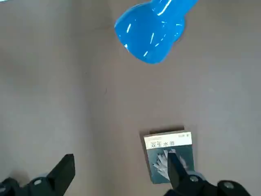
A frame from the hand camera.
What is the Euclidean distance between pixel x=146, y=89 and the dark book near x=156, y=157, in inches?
Approximately 10.1 in.

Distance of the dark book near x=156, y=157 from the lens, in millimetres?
Estimated at 589 mm.

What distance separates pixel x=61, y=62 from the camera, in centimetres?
Its depth is about 59.1 cm.

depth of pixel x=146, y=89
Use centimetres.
The depth is 57.6 cm.

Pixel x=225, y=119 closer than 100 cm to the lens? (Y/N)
Y

